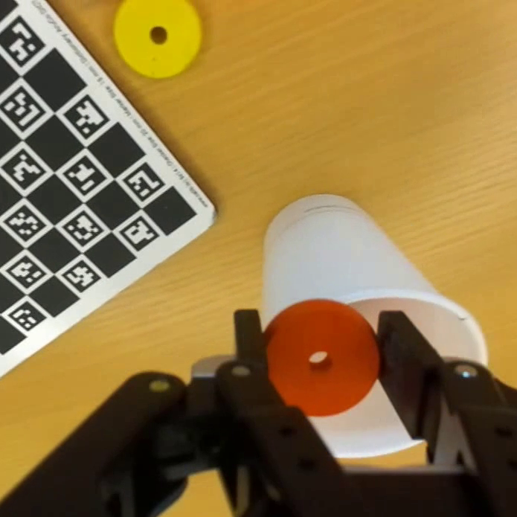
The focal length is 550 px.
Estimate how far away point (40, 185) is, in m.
0.263
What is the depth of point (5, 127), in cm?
24.8
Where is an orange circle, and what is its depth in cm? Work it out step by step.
Position in the image: (321, 339)
Endpoints: (319, 299), (327, 416)
Size in pixels = √((327 − 319)² + (416 − 299)²) = 117 px
Real size ≈ 3.8 cm
Distance = focal length × real size ÷ size in pixels = 550 × 3.8 ÷ 117 = 17.9 cm
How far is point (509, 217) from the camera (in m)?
0.298
